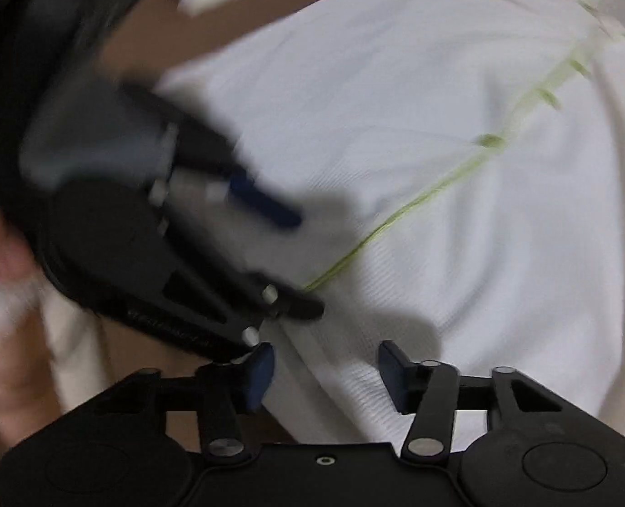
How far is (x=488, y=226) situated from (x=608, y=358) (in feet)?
0.38

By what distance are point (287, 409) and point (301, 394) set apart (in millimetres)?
12

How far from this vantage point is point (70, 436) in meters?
0.05

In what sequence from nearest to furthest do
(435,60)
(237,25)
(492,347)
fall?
(492,347), (435,60), (237,25)

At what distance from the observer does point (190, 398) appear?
0.263 ft

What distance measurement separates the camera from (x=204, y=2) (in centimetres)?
35.6

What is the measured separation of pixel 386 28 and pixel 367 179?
0.544ft

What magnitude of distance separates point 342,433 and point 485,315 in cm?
10.1

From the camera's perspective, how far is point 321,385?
6.73 inches

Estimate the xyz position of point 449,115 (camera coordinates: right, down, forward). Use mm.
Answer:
(96, -99, 211)

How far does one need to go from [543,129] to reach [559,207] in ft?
0.21

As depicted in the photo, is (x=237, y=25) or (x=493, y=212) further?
(x=237, y=25)

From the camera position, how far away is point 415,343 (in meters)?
0.17

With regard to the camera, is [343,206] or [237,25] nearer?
[343,206]

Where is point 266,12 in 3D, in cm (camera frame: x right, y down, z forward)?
(-5.5, -27.9, 31.3)

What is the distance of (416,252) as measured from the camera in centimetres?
18.2

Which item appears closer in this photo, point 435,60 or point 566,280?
point 566,280

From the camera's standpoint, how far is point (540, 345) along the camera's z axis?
152 millimetres

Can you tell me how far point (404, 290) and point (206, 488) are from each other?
0.15 m

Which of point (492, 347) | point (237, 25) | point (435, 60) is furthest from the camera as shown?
point (237, 25)

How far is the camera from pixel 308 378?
0.18 m

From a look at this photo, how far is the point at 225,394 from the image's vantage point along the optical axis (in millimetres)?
79

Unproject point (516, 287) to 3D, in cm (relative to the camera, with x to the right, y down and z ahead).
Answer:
(11.6, 1.8, 16.6)
